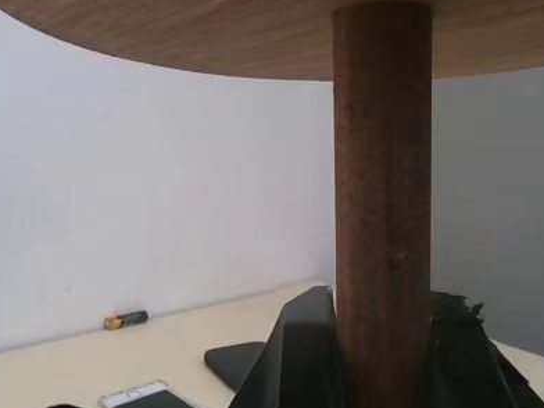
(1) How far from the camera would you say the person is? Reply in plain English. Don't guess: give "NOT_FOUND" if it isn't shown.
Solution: NOT_FOUND
